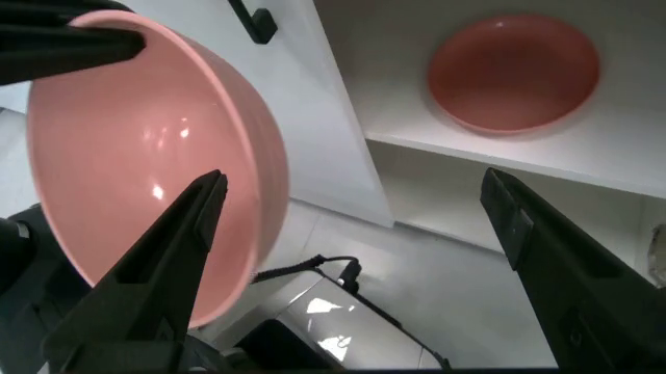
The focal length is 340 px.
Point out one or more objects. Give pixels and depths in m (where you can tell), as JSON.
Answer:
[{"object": "plate", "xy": [516, 68], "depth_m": 0.355}, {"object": "bowl", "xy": [146, 156]}]

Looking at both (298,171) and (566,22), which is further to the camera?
(298,171)

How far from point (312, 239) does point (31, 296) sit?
50.0cm

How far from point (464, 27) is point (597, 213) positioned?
0.357 meters

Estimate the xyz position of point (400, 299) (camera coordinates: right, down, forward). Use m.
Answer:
(0.135, 0.221, 0.682)

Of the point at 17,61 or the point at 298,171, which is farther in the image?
the point at 298,171

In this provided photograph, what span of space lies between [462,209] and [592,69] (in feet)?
1.012

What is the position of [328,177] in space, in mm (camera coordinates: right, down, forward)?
(-6, -18, 525)

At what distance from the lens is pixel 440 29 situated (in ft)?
1.368

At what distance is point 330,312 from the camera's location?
0.539 metres

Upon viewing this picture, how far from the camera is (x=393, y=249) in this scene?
717mm

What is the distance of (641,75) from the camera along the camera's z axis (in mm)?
327

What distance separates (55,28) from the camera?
130 mm

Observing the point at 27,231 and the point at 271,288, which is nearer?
the point at 27,231

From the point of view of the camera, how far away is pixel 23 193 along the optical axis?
1194 millimetres

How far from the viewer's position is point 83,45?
0.432 feet

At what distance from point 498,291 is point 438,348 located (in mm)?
154

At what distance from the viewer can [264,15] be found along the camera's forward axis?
0.252m
